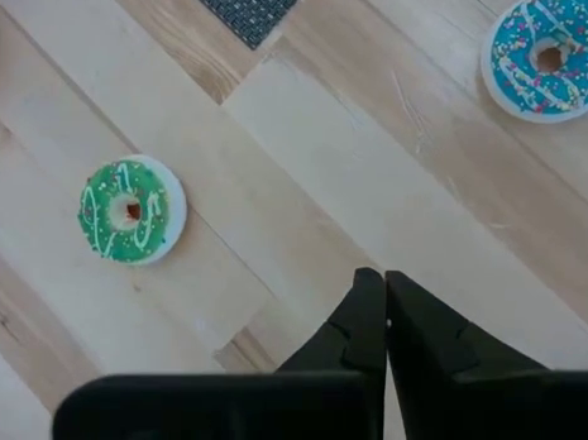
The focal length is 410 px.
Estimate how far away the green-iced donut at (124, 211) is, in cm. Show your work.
Real size ≈ 4.4 cm
Edges: (116, 260), (132, 161)
Size in the image = √((132 − 116)² + (260 − 161)²) = 100 px
Distance = focal length × real size / size in the image = 410 × 4.4 / 100 = 18.0 cm
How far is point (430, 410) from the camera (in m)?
0.07
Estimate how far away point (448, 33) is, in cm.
17.1
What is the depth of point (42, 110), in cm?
20.6
